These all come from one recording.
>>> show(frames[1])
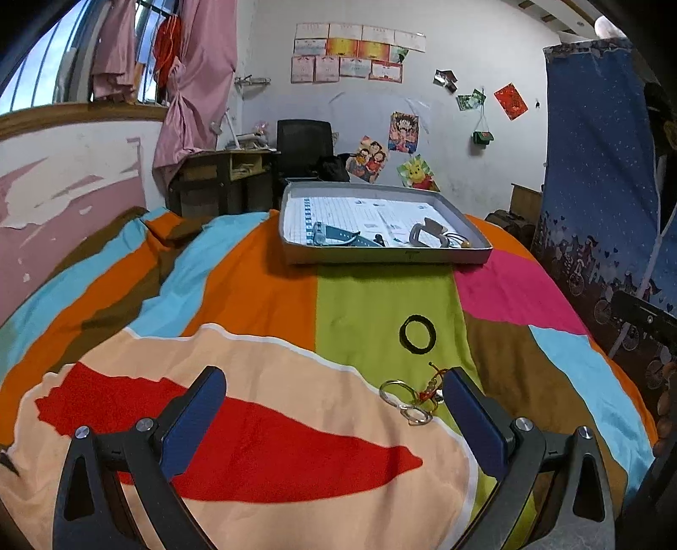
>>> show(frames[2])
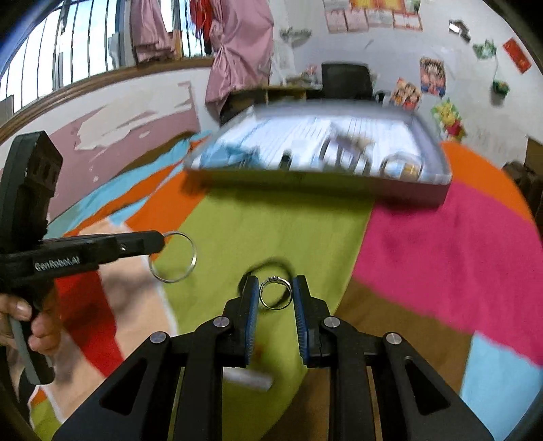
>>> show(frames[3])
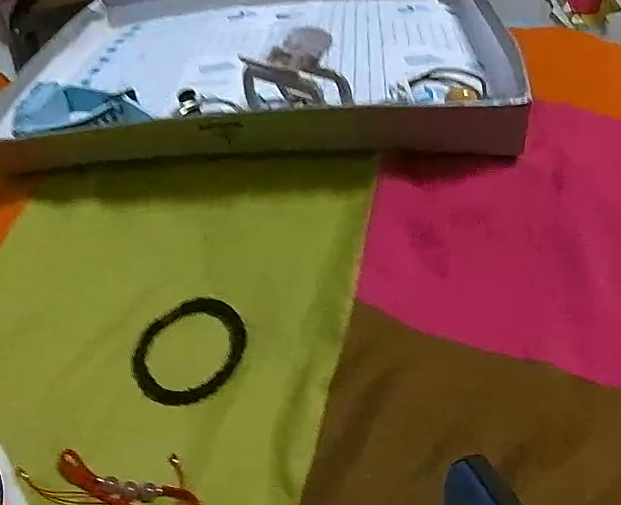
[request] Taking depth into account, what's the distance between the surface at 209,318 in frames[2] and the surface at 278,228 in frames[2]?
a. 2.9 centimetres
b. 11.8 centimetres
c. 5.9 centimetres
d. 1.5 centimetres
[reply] b
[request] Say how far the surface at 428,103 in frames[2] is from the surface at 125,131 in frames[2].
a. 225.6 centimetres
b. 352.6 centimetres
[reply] a
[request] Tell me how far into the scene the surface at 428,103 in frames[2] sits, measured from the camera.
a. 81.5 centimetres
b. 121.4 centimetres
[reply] b
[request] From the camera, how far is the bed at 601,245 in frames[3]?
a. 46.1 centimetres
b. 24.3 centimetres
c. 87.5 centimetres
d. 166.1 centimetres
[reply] b
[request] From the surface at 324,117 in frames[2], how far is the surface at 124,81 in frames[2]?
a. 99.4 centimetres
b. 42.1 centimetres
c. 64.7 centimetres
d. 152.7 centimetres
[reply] a
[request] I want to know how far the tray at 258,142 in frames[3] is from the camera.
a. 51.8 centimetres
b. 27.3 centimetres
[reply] b
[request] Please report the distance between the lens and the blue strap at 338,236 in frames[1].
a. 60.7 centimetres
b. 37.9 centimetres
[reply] b
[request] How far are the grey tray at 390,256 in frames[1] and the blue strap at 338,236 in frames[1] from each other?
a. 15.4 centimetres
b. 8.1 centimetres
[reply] b
